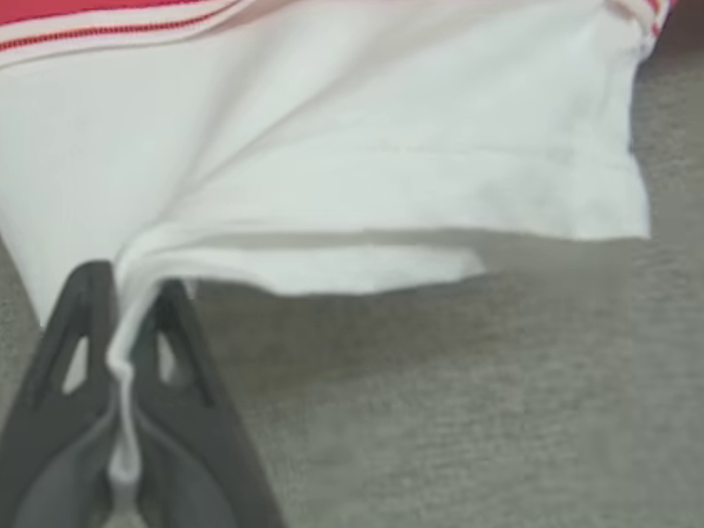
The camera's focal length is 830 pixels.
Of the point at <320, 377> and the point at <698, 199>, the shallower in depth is the point at <320, 377>.
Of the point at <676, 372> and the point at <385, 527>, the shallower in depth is the point at <385, 527>.
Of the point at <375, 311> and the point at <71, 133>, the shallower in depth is the point at <71, 133>.
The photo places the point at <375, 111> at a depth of 14.9 cm.
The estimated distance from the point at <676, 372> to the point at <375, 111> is 9.5 cm.
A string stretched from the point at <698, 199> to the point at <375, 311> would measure 8.5 cm.
